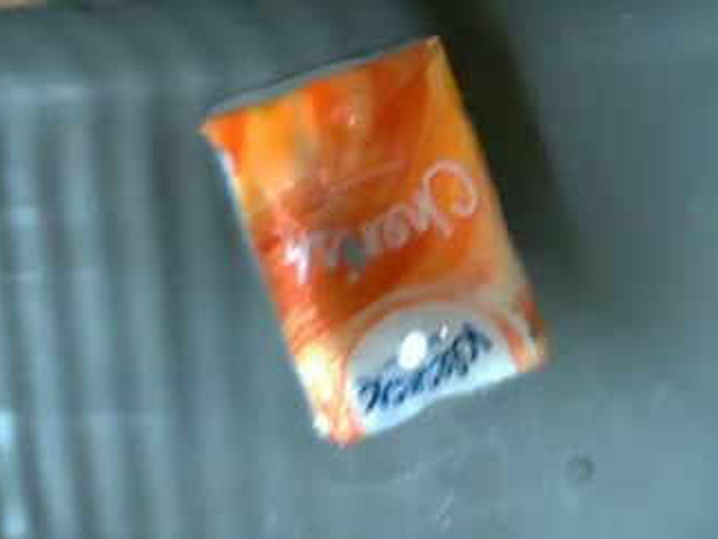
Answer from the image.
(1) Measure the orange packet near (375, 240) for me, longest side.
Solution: 7.0 cm, roughly.
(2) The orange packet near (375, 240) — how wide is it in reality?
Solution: 5.0 cm wide.
